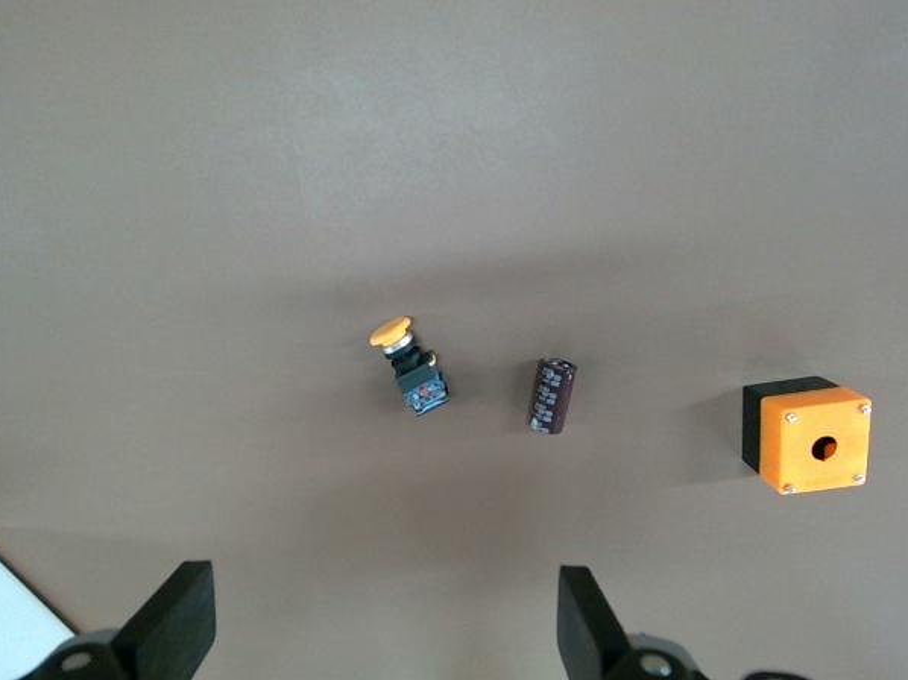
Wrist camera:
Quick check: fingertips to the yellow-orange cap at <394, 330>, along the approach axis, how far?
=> The yellow-orange cap at <394, 330> is 327 mm ahead.
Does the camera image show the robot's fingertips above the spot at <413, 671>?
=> Yes.
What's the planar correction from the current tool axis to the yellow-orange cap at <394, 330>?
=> Move 16 mm left and 52 mm up.
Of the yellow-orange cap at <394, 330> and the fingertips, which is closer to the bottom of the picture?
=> The fingertips are closer to the bottom edge than the yellow-orange cap at <394, 330>.
